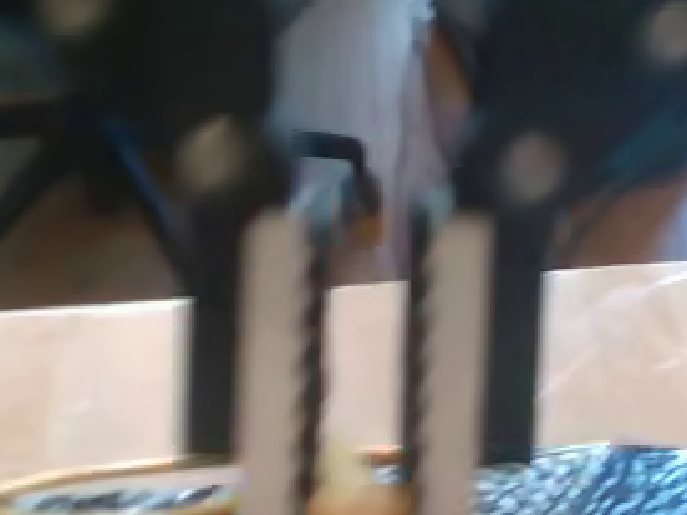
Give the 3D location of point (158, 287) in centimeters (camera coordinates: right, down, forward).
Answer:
(-21.7, 3.6, 182.0)

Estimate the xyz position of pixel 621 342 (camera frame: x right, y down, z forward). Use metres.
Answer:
(0.135, 0.041, 0.733)

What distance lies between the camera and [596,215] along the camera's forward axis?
79.63 inches

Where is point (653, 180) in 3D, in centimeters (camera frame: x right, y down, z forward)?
(43.6, -10.9, 211.2)

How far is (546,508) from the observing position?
544 millimetres

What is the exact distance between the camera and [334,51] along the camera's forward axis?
224.4 cm

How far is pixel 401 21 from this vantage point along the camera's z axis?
2.298 metres

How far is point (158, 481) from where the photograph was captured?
1.949ft

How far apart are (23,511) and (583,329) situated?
0.299 metres

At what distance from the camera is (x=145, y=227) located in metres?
1.892

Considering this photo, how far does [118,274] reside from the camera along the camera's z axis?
183.8 centimetres

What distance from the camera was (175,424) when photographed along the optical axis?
27.65 inches

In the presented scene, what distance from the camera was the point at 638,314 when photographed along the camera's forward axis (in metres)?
0.748
